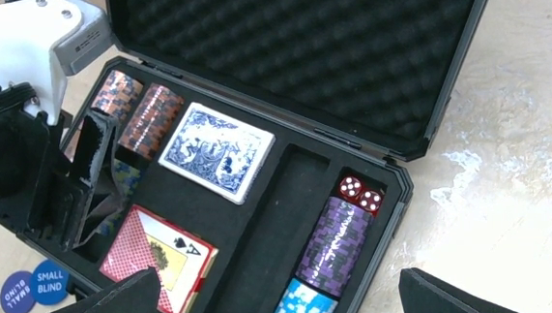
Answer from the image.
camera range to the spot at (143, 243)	36 centimeters
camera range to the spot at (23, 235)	41 centimeters
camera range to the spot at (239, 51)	39 centimeters
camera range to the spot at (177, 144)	38 centimeters
